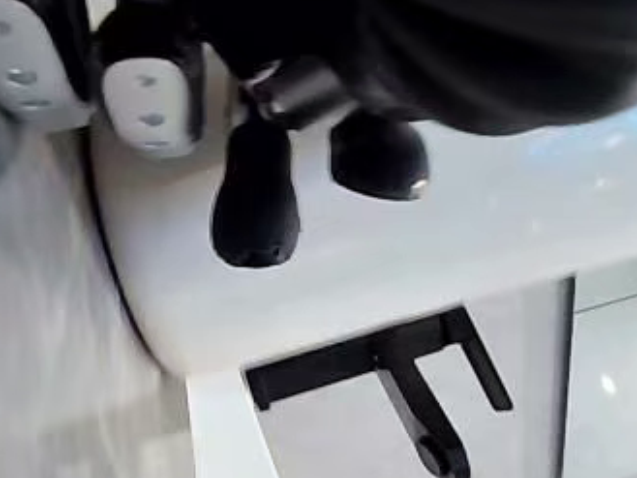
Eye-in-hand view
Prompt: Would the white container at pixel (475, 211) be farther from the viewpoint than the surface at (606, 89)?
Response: yep

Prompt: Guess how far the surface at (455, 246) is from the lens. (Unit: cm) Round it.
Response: 18 cm

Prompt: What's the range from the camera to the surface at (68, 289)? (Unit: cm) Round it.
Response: 12 cm

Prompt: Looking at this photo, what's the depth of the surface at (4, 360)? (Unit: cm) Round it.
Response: 8 cm

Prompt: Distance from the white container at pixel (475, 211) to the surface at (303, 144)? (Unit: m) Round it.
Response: 0.06 m

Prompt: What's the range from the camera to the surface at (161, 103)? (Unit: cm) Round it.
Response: 9 cm

